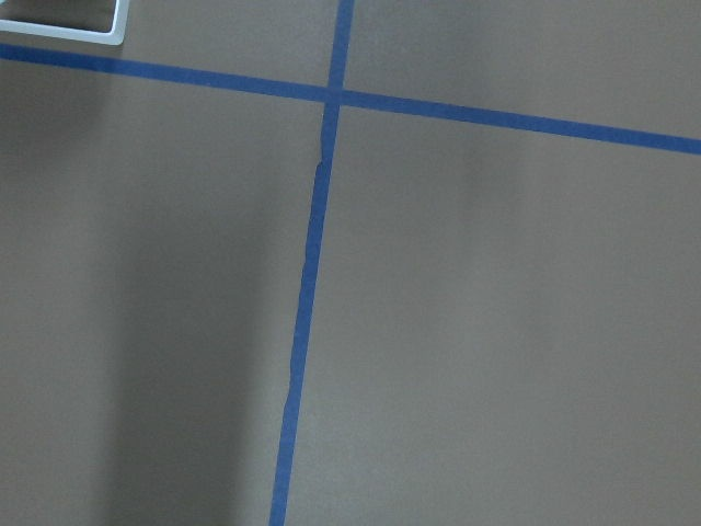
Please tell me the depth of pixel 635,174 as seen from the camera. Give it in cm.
~33.4 cm
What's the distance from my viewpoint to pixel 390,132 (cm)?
~32.9 cm
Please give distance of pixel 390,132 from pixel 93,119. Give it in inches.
~7.5 in
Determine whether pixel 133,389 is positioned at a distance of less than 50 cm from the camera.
yes
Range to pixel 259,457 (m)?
~0.330 m
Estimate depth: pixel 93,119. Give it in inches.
~12.8 in
